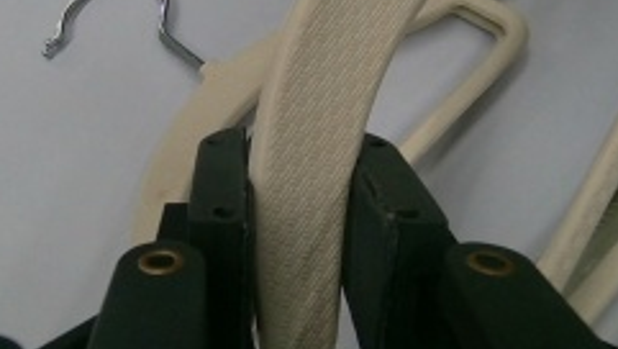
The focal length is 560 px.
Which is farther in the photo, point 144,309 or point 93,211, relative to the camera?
point 93,211

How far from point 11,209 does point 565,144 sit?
0.584 ft

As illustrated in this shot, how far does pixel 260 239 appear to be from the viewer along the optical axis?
0.085 metres

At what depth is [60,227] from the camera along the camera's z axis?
0.583 feet

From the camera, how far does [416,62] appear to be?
0.618ft

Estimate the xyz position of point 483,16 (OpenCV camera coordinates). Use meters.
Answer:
(0.056, -0.052, 0.188)

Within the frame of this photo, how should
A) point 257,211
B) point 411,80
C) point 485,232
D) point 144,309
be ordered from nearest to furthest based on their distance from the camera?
1. point 144,309
2. point 257,211
3. point 485,232
4. point 411,80

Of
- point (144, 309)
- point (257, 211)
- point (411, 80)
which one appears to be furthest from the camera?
point (411, 80)

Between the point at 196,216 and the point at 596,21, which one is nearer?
the point at 196,216

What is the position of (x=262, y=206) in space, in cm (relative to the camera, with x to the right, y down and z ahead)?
(-0.7, 0.5, 8.4)

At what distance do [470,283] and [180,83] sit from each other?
0.151 meters

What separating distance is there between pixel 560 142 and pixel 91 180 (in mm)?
148

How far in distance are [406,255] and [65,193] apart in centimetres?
14.4

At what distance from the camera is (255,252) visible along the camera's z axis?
3.35 inches

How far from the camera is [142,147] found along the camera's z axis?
0.614ft

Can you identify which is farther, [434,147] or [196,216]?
[434,147]

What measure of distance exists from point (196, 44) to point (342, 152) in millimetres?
136

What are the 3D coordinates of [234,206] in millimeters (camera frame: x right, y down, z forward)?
(-11, 4, 77)

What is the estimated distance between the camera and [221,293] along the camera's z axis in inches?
2.98

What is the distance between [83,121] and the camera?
0.639 ft

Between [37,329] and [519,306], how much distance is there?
14.8cm

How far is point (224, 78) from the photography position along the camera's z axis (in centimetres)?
19.0

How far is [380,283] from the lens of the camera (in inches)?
3.03
